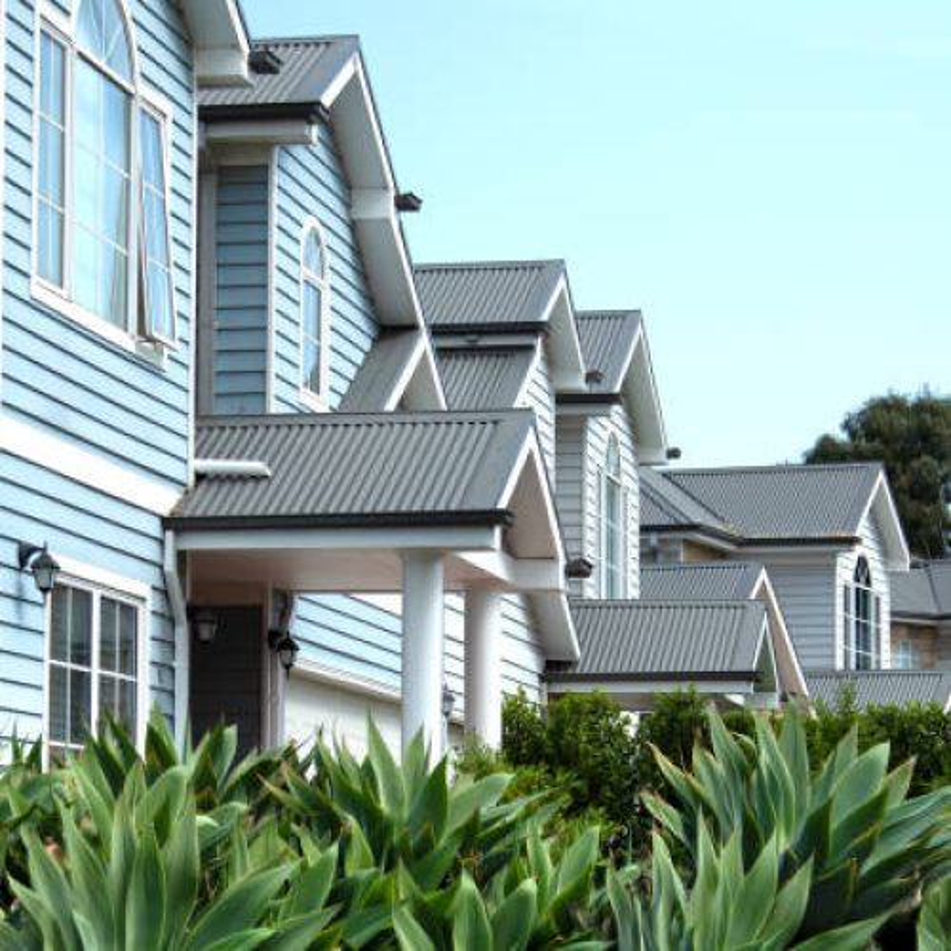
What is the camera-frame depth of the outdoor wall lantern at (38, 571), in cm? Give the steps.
Edge pixels: (18, 543), (56, 582)
Physical size across the line of sight ≈ 31.7 cm
Size in pixels = √((56 − 18)² + (582 − 543)²) = 54 px
Focal length ≈ 2440 px
Distance = focal length × physical size ÷ size in pixels = 2440 × 31.7 ÷ 54 = 1432.4 cm
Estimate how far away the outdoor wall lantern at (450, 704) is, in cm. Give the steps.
Edge pixels: (447, 683), (447, 721)
Physical size across the line of sight ≈ 34.3 cm
Size in pixels = 721 − 683 = 38 px
Distance = focal length × physical size ÷ size in pixels = 2440 × 34.3 ÷ 38 = 2202.4 cm
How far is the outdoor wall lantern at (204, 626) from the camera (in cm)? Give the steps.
Edge pixels: (205, 607), (205, 644)
Physical size across the line of sight ≈ 26.1 cm
Size in pixels = 644 − 607 = 37 px
Distance = focal length × physical size ÷ size in pixels = 2440 × 26.1 ÷ 37 = 1721.2 cm
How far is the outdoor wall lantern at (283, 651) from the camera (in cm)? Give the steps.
Edge pixels: (269, 629), (294, 666)
Physical size across the line of sight ≈ 34.1 cm
Size in pixels = √((294 − 269)² + (666 − 629)²) = 45 px
Distance = focal length × physical size ÷ size in pixels = 2440 × 34.1 ÷ 45 = 1849.0 cm
